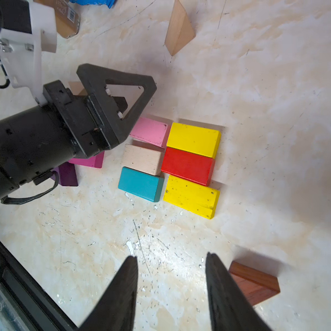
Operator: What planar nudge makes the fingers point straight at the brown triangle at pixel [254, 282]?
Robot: Right 7.4 cm / down 7.6 cm
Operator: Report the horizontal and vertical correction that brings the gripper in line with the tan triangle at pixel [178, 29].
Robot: Right 0.8 cm / up 12.1 cm
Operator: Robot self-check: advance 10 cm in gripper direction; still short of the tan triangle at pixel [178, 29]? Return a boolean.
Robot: True
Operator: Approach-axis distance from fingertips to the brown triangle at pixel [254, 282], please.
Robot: 3.9 cm
